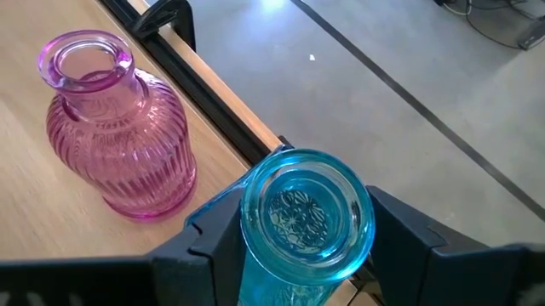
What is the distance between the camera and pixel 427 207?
1347 mm

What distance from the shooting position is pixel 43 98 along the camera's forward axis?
22.1cm

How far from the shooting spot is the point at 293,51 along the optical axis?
5.361ft

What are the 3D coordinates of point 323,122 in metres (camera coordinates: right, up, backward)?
(0.240, 0.161, -1.448)

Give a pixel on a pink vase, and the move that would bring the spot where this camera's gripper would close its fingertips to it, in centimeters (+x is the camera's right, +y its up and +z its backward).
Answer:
(115, 139), offset (-8.1, 2.4, -1.1)

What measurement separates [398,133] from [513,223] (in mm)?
736

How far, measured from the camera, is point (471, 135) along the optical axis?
1635 millimetres

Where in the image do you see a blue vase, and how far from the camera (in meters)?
[307,216], 0.091 meters

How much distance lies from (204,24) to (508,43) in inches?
91.91

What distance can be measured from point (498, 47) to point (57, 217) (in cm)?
282.3

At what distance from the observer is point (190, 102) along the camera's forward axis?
262mm

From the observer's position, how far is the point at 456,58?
194.1cm

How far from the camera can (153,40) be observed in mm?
291

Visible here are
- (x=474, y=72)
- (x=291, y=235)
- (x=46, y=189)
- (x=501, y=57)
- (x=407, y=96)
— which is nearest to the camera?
(x=291, y=235)

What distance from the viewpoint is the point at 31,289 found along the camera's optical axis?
0.036 metres

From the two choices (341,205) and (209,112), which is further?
(209,112)

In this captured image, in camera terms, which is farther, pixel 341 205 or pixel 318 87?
pixel 318 87

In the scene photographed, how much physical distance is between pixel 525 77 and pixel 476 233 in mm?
1445

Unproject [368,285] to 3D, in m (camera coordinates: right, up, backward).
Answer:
(0.072, -0.104, -0.216)
